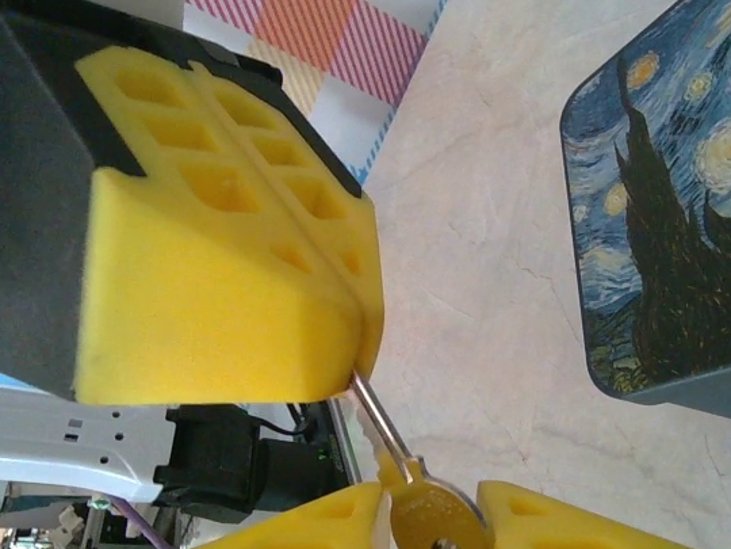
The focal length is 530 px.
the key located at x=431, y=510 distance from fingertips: 1.8 centimetres
